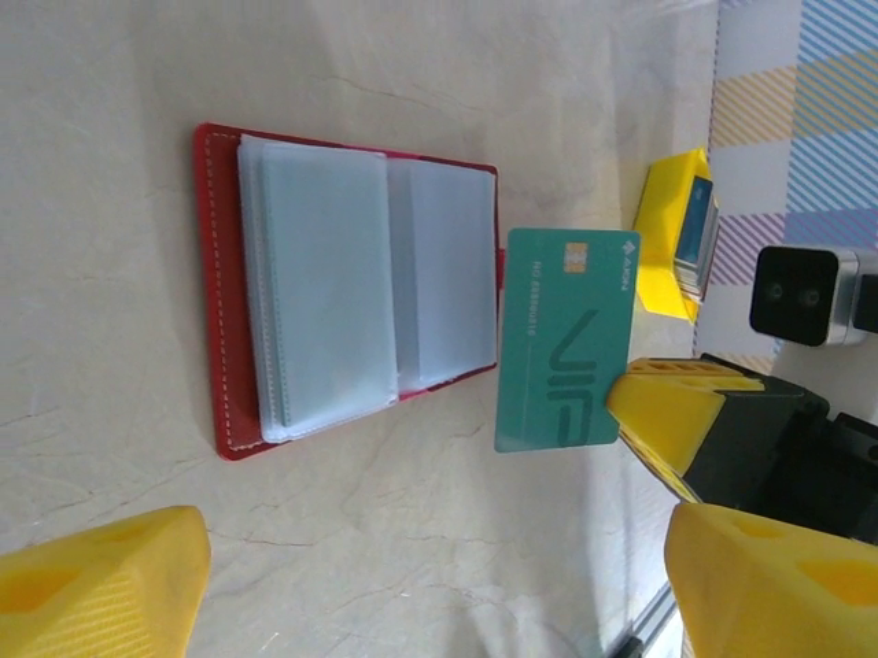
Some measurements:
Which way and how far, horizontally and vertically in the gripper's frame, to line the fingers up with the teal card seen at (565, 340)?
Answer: 5.0 cm to the right, then 2.0 cm down
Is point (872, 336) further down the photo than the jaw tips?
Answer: no
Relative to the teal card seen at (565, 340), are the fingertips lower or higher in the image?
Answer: lower
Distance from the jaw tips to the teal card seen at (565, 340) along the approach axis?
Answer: 11.3 cm
